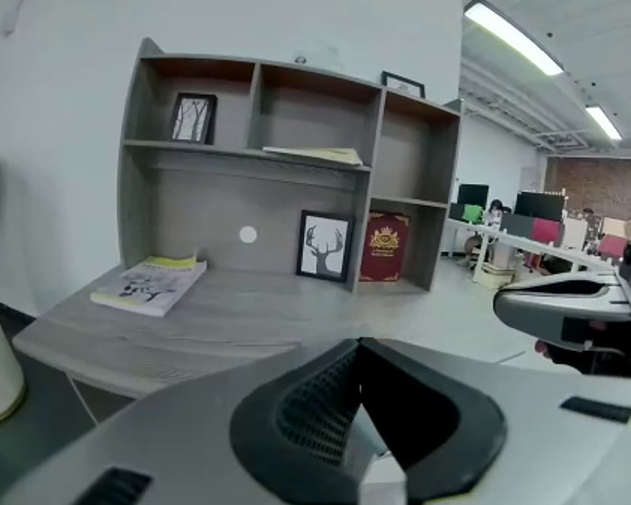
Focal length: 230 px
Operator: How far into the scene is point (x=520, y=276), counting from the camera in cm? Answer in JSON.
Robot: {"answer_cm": 260.7}
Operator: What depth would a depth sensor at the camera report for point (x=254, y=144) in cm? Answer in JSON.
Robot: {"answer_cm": 55.4}
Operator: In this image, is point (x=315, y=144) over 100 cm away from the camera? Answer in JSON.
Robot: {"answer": false}
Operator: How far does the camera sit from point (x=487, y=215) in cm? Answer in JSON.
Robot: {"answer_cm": 246.0}
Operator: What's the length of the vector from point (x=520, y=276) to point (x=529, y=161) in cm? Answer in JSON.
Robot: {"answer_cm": 266.4}
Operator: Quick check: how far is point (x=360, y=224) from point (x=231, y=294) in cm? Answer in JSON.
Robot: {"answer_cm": 36.6}
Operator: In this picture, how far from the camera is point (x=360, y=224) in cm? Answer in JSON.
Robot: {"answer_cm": 57.4}
